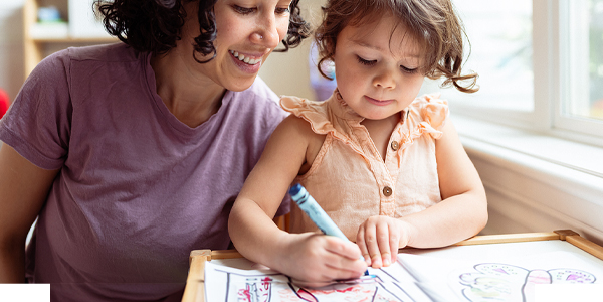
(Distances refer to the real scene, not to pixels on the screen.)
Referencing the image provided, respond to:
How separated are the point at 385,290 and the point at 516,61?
4.16 feet

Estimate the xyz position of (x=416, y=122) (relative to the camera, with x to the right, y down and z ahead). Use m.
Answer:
(0.21, -0.05, 0.89)

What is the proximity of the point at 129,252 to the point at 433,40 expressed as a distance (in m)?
0.65

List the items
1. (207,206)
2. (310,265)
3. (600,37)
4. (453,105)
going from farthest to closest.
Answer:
1. (453,105)
2. (600,37)
3. (207,206)
4. (310,265)

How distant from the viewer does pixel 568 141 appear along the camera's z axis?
1.09 meters

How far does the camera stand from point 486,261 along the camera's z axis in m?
0.68

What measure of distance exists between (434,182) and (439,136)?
0.08m

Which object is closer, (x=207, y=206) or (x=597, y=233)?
(x=597, y=233)

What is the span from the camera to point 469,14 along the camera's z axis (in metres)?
1.75

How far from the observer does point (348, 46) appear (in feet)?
2.70

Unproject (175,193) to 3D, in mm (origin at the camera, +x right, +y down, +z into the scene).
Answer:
(-235, 80, 913)

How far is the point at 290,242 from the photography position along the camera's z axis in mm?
624

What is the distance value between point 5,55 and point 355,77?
6.93 feet

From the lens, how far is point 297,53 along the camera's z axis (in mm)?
2143

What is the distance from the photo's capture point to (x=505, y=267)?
65cm

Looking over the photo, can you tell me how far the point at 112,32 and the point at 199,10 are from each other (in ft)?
0.94

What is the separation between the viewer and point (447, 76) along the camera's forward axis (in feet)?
2.97

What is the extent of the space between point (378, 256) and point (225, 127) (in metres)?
0.45

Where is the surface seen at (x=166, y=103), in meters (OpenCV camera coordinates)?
(-0.26, -0.09, 0.95)

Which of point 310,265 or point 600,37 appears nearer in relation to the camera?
point 310,265

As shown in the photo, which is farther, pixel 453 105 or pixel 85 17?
pixel 85 17

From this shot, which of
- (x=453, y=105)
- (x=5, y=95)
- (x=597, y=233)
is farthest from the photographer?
(x=5, y=95)

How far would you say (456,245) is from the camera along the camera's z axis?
2.47ft
